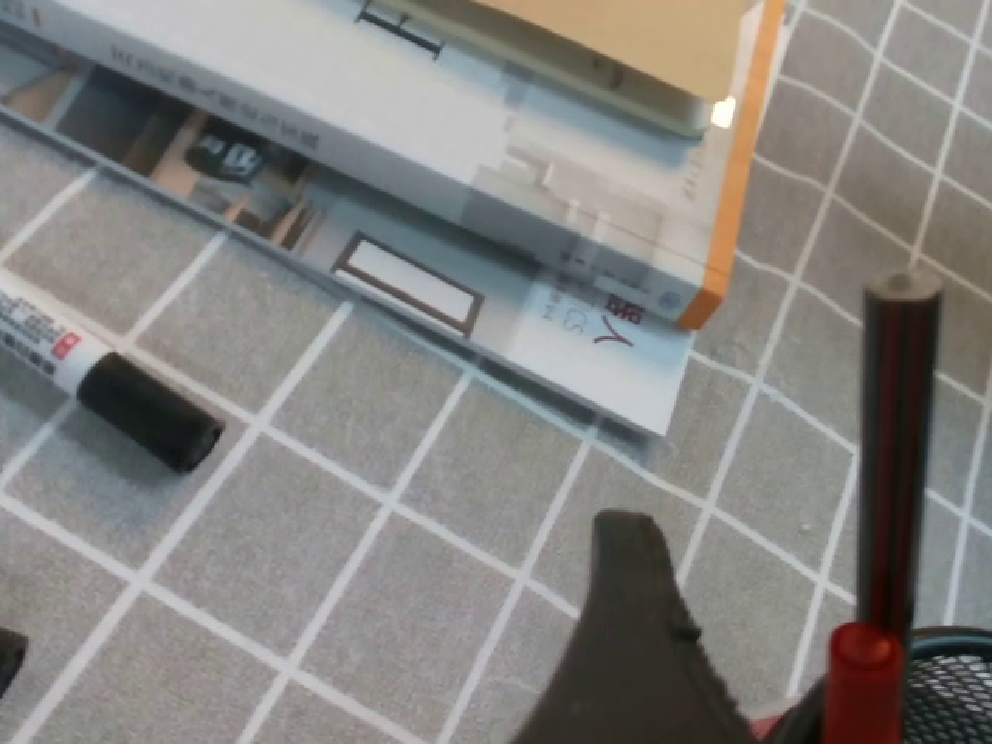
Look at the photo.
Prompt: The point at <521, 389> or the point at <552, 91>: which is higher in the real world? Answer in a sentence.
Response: It's the point at <552, 91>.

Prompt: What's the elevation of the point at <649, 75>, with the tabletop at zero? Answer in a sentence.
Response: It's 34 millimetres up.

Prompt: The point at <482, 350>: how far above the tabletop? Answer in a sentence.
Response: Its height is 0 millimetres.

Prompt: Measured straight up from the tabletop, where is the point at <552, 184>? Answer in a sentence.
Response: It's 22 millimetres up.

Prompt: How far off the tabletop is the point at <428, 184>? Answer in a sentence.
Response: It's 18 millimetres up.

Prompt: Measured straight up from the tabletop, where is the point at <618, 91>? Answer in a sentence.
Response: It's 26 millimetres up.

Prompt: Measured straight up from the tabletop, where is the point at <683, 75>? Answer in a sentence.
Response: It's 35 millimetres up.

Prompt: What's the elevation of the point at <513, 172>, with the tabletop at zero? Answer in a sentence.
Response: It's 22 millimetres up.

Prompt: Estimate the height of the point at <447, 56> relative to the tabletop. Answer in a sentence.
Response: It's 22 millimetres up.

